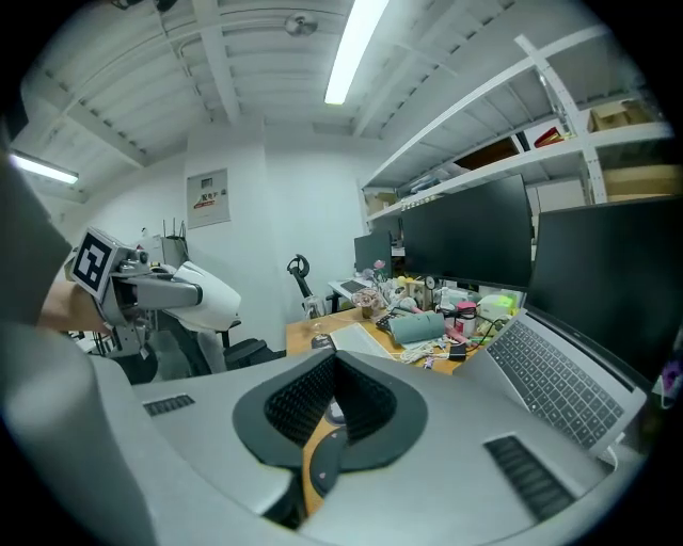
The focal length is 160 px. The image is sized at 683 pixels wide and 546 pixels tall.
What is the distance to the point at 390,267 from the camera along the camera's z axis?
3.787 ft

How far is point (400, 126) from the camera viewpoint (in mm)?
1605

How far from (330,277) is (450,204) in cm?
148.3

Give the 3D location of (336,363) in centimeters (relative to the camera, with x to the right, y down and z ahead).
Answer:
(0.0, 6.2, 9.9)

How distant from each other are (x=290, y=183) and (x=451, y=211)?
164.9 centimetres

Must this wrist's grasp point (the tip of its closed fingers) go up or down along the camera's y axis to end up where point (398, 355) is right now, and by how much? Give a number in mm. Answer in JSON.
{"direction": "down", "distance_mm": 219}

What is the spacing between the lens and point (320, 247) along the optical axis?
182.4 centimetres

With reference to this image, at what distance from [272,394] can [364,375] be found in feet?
0.153

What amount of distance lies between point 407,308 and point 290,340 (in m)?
0.561

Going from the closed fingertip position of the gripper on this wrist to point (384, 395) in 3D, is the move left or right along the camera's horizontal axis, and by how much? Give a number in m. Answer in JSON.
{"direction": "right", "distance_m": 0.029}

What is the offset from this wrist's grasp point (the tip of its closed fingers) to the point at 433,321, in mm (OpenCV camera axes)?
(346, 126, 394)

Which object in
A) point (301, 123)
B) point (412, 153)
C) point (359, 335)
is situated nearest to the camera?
point (359, 335)

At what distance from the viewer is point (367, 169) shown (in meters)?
1.951

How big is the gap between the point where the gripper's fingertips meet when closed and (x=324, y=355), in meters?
0.009

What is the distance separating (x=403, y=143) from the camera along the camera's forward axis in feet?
5.454

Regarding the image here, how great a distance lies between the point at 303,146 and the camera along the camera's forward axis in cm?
166.1

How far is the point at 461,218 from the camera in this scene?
1.683 ft

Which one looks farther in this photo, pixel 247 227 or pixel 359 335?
pixel 247 227

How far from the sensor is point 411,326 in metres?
0.515

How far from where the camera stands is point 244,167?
1371 millimetres

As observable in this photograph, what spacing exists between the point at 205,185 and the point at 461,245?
2112mm

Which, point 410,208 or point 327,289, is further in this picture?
point 327,289

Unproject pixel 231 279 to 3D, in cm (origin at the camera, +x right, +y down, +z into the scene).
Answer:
(-105.8, 9.6, 144.5)

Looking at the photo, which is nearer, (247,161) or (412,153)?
(412,153)

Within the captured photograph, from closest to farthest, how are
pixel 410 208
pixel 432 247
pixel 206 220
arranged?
pixel 432 247 < pixel 410 208 < pixel 206 220

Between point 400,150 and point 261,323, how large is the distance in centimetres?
208.3

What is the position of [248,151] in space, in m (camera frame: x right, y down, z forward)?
(-0.940, -1.258, 1.354)
